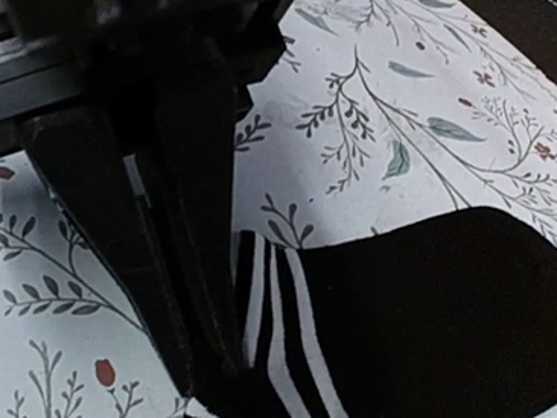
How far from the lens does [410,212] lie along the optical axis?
202 mm

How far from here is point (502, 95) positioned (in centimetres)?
27.6

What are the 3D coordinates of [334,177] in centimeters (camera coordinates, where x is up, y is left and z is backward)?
(1.3, -2.2, -20.4)

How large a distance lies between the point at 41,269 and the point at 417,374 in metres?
0.124

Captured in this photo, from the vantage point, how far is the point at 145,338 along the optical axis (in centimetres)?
14.7

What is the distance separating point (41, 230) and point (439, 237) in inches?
5.59

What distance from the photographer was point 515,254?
0.613 feet

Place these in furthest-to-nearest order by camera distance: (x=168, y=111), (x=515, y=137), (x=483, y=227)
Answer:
(x=515, y=137), (x=483, y=227), (x=168, y=111)

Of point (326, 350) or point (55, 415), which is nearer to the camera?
point (55, 415)

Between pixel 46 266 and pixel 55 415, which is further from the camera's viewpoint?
pixel 46 266

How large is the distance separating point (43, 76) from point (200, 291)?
0.201 feet

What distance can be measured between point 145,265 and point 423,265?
0.105m

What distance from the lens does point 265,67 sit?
150 mm

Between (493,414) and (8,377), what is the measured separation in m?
0.150

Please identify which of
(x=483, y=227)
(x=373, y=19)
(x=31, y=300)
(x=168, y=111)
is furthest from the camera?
(x=373, y=19)

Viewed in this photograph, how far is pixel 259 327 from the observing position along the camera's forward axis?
0.151m

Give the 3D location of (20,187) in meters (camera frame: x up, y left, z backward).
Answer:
(0.008, 0.092, -0.170)

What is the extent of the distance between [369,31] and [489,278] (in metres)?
0.168

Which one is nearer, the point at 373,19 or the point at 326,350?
the point at 326,350

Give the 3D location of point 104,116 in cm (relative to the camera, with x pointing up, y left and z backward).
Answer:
(2.0, 3.7, -10.6)

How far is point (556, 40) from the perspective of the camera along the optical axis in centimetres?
29.1

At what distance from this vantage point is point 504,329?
0.550 ft

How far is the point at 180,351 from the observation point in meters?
0.121
